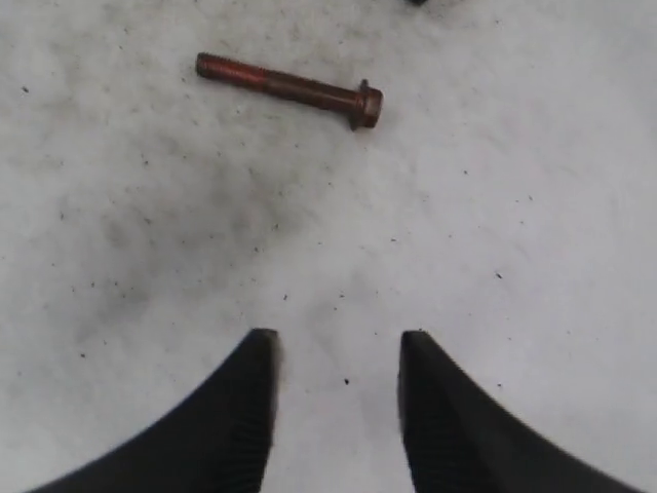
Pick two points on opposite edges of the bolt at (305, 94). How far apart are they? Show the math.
True size ~ 7.1 cm
Edges: (205, 78), (381, 107)
Size in the image = sqrt((381 - 205)**2 + (107 - 78)**2) = 178 px
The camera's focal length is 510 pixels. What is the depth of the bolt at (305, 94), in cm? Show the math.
Depth = focal length * true size / size in the image = 510 * 7.1 / 178 = 20.3 cm
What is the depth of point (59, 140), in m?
0.188
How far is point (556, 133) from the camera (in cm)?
23.4
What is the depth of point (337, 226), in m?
0.205
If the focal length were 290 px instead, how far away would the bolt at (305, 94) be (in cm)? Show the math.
Depth = focal length * true size / size in the image = 290 * 7.1 / 178 = 11.6 cm
